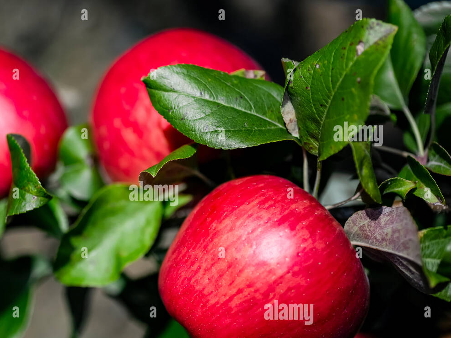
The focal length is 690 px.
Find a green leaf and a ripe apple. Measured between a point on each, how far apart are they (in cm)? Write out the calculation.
Green leaf: at (218, 105), depth: about 25.2 cm
Ripe apple: at (262, 277), depth: about 24.1 cm
Gap in the image plane: about 6.3 cm
Depth gap = 25.2 - 24.1 = 1.1 cm
Distance = sqrt(gap in the image plane^2 + depth gap^2) = sqrt(6.3^2 + 1.1^2) = 6.4 cm
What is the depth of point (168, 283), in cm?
26.3
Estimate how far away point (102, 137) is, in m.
0.314
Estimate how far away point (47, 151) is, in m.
0.324
